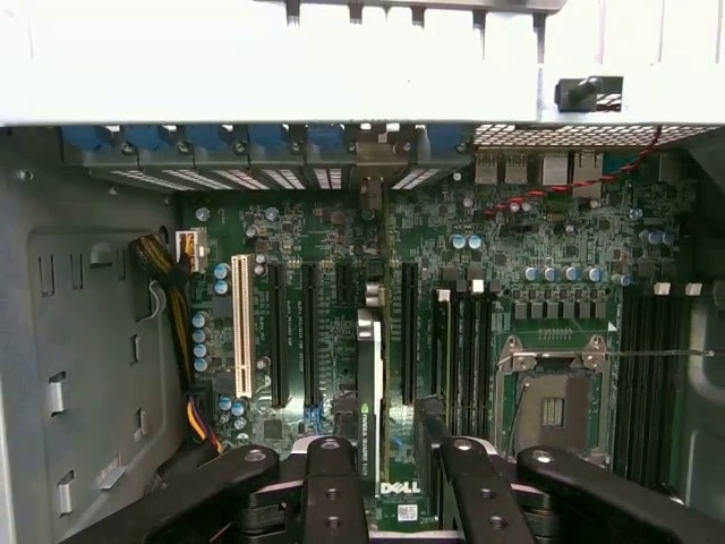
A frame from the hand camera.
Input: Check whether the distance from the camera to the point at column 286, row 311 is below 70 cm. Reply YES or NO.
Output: YES
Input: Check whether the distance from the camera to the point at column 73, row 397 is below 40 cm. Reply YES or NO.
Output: YES
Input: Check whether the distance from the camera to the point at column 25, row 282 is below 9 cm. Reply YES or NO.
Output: NO
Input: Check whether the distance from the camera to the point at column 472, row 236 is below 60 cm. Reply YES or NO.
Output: YES
